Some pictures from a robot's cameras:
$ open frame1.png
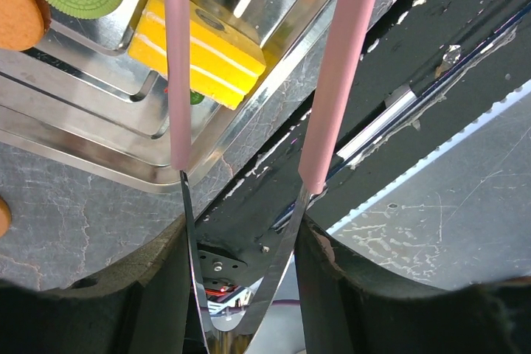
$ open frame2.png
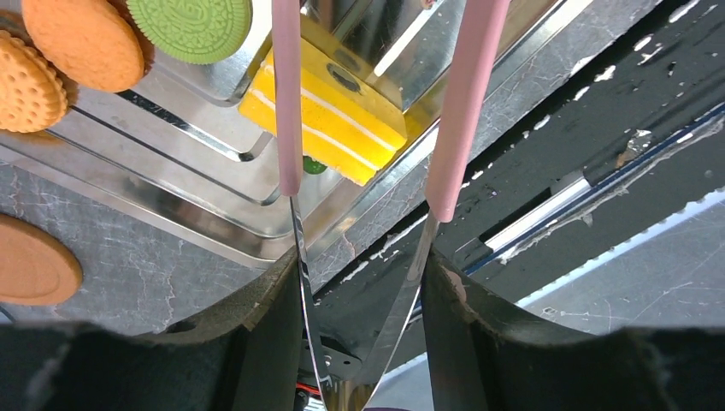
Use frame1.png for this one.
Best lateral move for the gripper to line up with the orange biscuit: left.
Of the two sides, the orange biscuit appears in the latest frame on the left.
